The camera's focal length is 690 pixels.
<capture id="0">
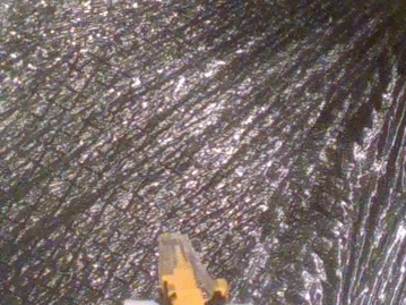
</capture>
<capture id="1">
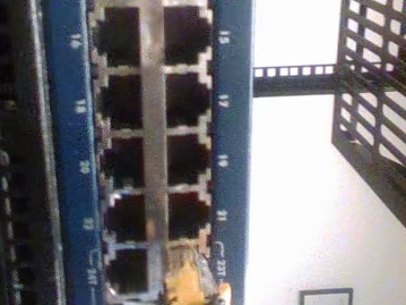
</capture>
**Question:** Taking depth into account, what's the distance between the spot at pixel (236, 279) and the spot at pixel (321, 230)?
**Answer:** ~146 inches

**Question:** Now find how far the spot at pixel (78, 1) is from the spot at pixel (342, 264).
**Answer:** ~154 inches

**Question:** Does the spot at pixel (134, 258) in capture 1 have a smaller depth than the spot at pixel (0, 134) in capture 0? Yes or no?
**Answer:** yes

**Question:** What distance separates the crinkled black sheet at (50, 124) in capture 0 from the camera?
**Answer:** ~12 inches

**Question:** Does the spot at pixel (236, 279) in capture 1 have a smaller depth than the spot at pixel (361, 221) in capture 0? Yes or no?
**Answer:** yes

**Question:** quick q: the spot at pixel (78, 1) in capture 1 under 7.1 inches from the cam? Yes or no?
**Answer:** yes

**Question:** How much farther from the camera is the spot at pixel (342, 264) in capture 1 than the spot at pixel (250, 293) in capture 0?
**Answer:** 141 inches

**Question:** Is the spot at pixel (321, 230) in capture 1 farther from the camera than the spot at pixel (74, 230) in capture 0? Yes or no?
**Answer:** yes

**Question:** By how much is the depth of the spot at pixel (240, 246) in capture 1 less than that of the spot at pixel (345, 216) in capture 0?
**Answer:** 6 inches

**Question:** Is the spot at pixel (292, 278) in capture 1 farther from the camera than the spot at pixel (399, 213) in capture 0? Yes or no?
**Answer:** yes

